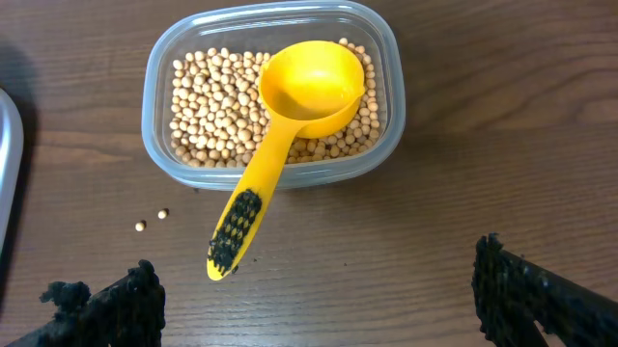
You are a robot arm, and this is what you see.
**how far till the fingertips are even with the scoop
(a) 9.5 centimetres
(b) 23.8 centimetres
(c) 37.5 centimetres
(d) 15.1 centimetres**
d

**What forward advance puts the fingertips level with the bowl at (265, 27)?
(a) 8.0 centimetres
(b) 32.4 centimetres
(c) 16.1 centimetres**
c

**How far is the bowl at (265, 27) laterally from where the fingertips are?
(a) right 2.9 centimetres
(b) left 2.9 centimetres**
b

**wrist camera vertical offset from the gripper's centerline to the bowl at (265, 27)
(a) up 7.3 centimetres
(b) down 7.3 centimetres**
a

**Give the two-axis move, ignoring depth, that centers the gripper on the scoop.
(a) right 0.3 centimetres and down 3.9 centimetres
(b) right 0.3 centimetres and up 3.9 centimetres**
b

